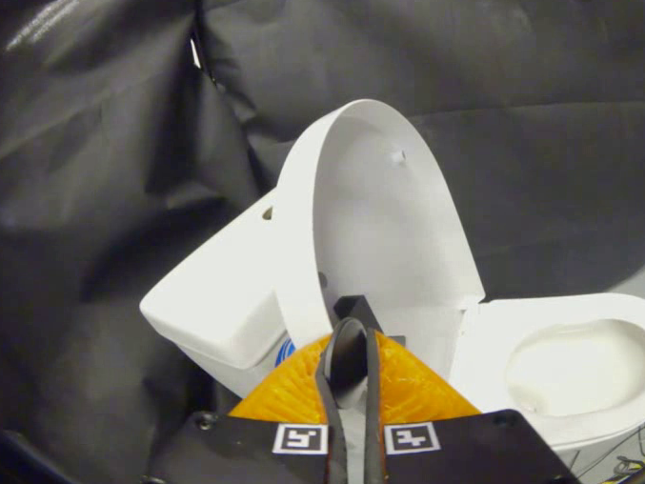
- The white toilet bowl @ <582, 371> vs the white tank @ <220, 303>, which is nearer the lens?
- The white tank
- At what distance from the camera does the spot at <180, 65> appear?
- 37.9 centimetres
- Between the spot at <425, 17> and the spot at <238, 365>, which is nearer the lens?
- The spot at <238, 365>
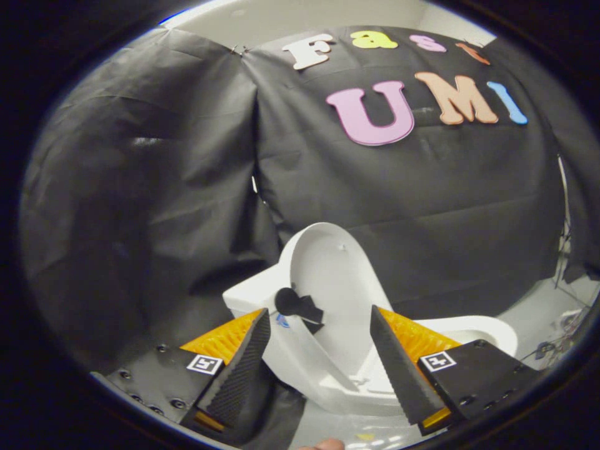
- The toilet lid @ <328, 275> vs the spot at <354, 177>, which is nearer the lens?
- The toilet lid @ <328, 275>
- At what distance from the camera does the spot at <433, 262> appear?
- 60.3 centimetres
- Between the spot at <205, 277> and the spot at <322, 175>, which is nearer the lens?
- The spot at <205, 277>
